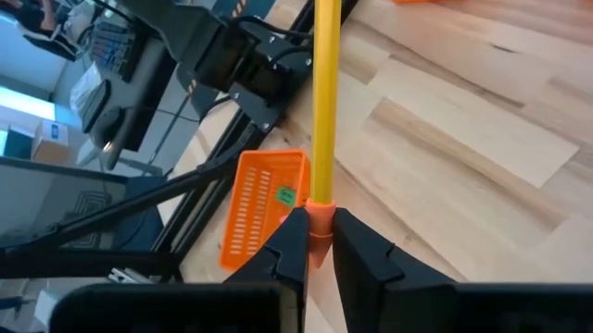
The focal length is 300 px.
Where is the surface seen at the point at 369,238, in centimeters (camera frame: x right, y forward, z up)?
(2.0, 8.0, -1.9)

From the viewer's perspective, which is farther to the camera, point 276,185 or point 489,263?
point 276,185

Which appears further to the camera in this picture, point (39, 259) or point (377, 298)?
point (39, 259)

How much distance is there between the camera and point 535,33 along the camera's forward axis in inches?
10.44

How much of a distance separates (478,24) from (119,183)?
1686 millimetres

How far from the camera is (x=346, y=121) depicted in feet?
1.233

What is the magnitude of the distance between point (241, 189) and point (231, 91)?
0.206m

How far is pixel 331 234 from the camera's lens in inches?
3.94

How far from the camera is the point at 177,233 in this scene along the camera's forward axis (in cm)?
55.0

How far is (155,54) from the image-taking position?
2.330ft

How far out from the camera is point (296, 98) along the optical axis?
445 mm

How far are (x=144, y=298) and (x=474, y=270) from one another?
0.935 ft

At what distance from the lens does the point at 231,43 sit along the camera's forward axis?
14.00 inches

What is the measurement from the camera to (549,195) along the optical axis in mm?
232

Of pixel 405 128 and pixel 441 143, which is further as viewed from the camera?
pixel 405 128

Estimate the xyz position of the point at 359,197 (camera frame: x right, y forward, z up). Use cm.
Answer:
(7.3, 34.0, -3.3)

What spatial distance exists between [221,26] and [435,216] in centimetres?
30.8
